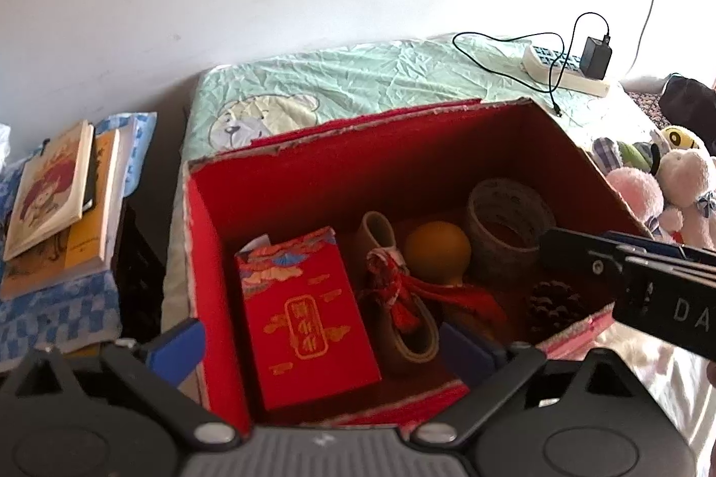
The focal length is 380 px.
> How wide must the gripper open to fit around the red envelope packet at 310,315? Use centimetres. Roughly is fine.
8 cm, roughly.
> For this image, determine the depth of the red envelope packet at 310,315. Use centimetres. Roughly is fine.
That's 27 cm.
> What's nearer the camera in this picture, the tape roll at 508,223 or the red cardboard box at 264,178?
Going with the red cardboard box.
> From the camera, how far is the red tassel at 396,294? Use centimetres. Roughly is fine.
Approximately 26 cm.
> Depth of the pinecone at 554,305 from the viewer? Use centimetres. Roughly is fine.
I'd say 26 cm.
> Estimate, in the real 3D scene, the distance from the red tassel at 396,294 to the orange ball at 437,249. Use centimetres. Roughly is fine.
The distance is about 6 cm.
